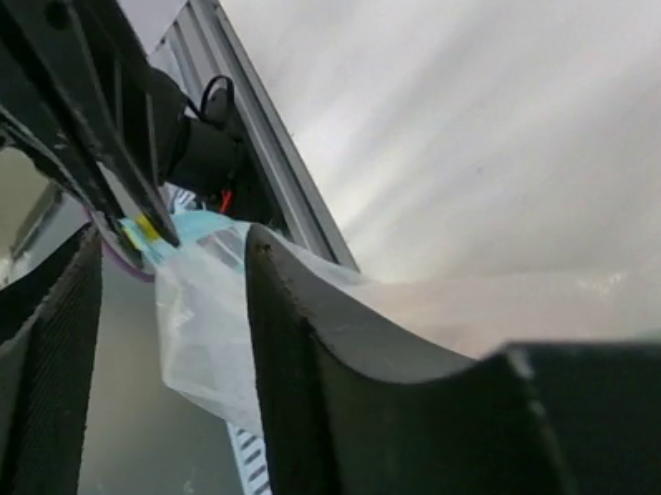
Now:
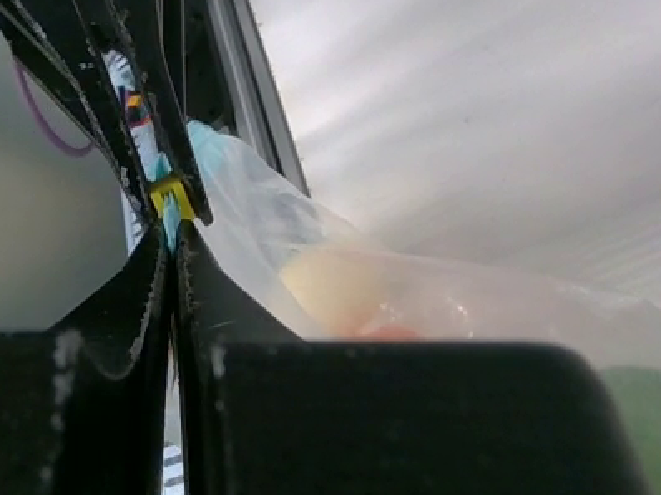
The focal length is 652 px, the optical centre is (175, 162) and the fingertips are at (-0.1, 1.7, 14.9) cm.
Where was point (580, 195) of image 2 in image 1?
[592, 212]
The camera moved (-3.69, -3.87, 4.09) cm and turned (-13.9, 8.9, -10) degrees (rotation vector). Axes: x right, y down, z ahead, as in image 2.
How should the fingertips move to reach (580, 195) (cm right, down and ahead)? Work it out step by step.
Same point in image 1: (592, 212)
Lens distortion: small
Corrected for the turn = (592, 212) rotated by (13.9, -8.9, 10) degrees = (461, 114)
Shift in x = 461 − 580 = -119 px
Pixels from centre = 461 − 175 = 286 px
Depth = (focal length × move right − pixels from centre × move ahead) / shift = (652 × (-3.69) − 286 × 4.09) / (-119) = (-2405.88 − 1169.74) / (-119) = -3575.62 / (-119) = 30.0 cm
Right of the camera ≈ 18.9 cm
Down from the camera ≈ 1.5 cm
Offset = (right, down, depth) − fingertips = (18.9, 1.5, 30.0) − (-0.1, 1.7, 14.9) = (19.0, -0.2, 15.1) cm
Between the fingers? no
